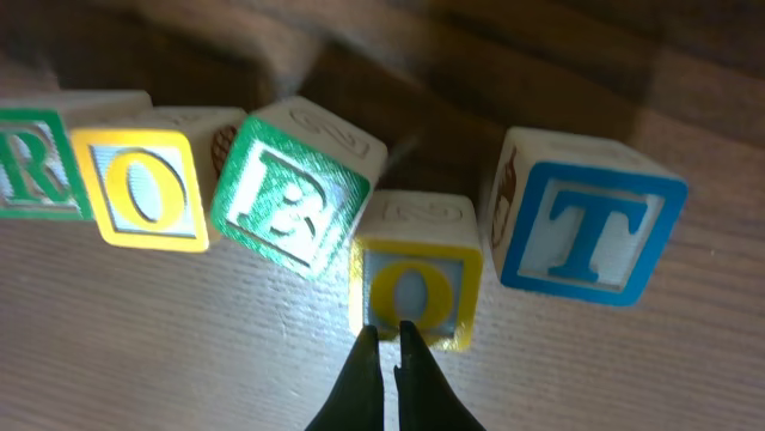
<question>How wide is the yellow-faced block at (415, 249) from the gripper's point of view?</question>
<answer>2.9 cm</answer>
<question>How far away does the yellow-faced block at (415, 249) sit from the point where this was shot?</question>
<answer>8.6 cm</answer>
